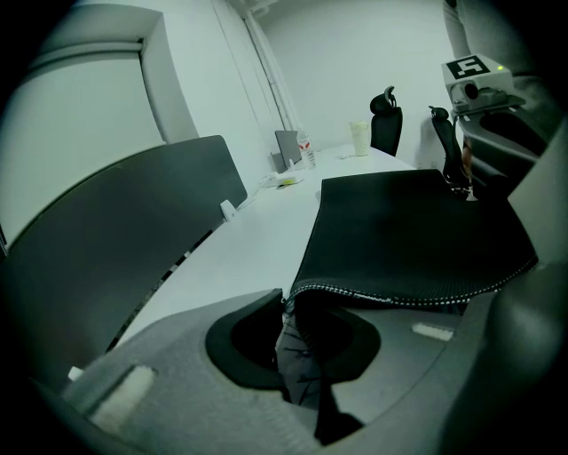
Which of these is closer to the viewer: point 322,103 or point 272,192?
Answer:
point 272,192
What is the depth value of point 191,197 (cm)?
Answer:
28.5
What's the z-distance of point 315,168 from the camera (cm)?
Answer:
65.1
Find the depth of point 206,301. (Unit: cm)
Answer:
16.6
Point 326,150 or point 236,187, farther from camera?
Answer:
point 326,150
